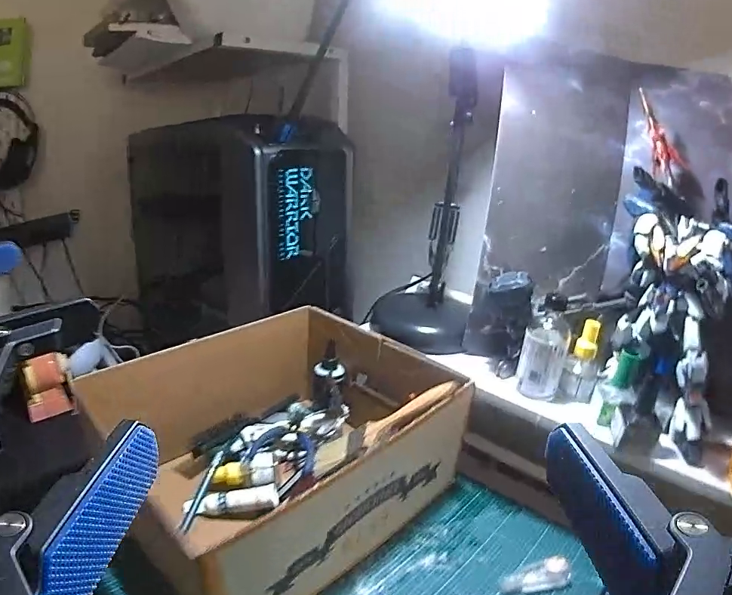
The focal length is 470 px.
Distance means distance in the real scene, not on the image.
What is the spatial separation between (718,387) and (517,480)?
0.283 m

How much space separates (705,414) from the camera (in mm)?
365

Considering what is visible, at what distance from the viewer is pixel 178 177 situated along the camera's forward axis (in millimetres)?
714

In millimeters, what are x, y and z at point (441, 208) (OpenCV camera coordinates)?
(97, -114, 585)

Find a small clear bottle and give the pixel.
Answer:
[535,578]

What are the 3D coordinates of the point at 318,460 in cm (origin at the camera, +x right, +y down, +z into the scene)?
(-5.2, 18.4, 50.2)

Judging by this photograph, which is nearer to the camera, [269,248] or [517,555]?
[517,555]

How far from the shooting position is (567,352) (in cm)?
46.8

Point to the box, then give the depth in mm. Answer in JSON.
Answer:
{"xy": [324, 532], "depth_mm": 349}

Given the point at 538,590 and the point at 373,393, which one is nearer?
the point at 538,590

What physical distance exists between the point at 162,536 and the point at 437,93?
65.4 centimetres

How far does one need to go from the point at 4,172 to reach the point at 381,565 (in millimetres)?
977

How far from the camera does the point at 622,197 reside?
49.5 cm

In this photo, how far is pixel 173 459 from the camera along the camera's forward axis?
53.1 cm

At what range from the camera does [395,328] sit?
23.25 inches

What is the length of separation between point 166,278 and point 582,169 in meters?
0.738

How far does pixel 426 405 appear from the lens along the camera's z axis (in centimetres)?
46.5

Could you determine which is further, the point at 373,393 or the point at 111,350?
the point at 111,350

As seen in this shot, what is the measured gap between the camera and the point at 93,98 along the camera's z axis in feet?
2.767
